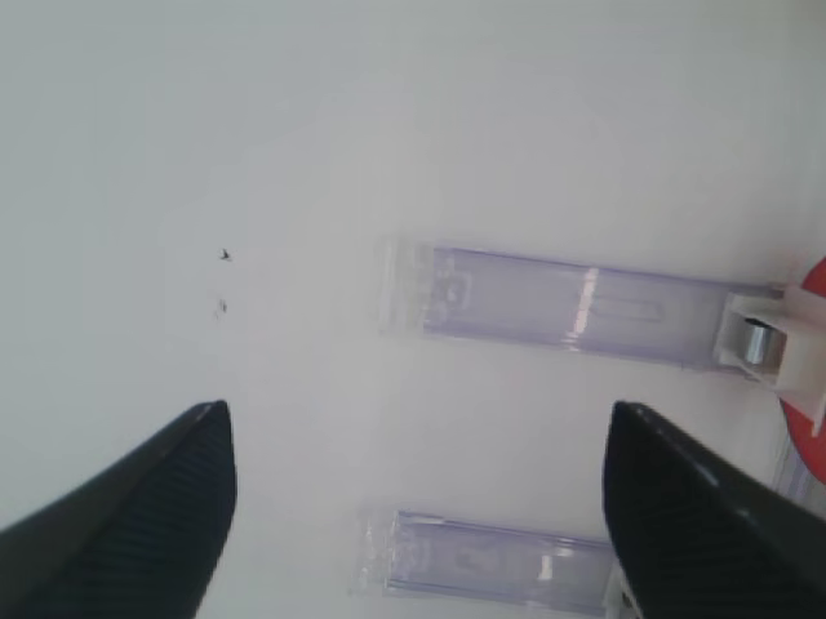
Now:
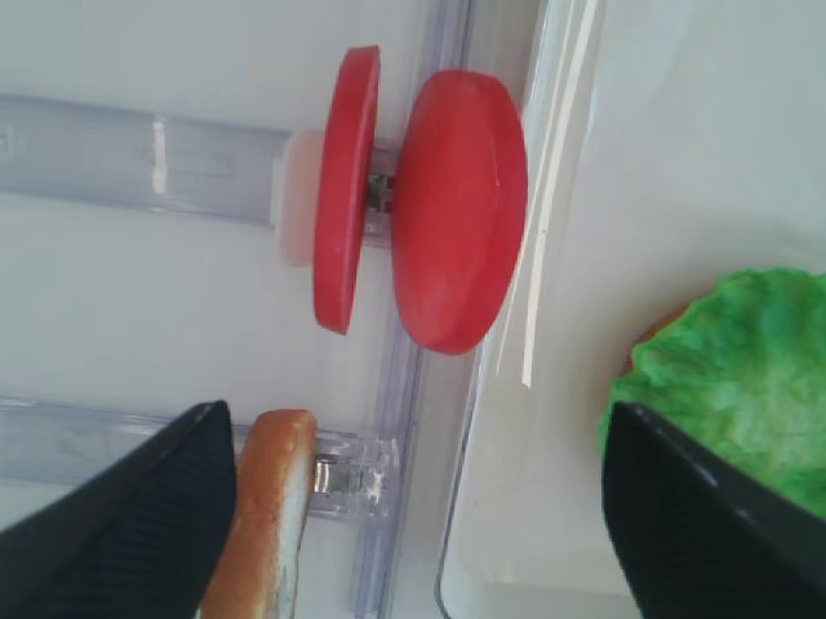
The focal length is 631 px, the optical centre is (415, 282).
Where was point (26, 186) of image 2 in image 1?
[467, 329]
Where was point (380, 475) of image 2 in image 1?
hidden
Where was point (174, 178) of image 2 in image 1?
[603, 322]
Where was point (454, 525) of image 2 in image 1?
out of view
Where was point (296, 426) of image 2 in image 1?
hidden
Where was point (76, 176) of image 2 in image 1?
[514, 320]
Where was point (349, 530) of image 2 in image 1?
out of view
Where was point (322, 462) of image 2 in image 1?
hidden
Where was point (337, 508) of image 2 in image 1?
out of view
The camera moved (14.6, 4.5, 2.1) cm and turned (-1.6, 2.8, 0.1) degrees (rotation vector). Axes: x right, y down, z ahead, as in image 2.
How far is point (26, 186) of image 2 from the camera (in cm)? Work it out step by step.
In image 1: (467, 329)
Lens distortion: small
Without the rotation = (467, 329) rotated by (1.6, -2.8, -0.1) degrees = (436, 311)
Shift in x = 436 − 26 = 410 px
Pixels from centre = 436 − 415 = 21 px
Depth = (focal length × move right − pixels from centre × move ahead) ÷ shift = (631 × 14.6 − 21 × 2.1) ÷ 410 = (9212.6 − 44.1) ÷ 410 = 9168.5 ÷ 410 = 22.4 cm
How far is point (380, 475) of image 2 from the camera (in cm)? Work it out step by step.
In image 1: hidden, so can't triangulate
Estimated depth ≈ 25.8 cm
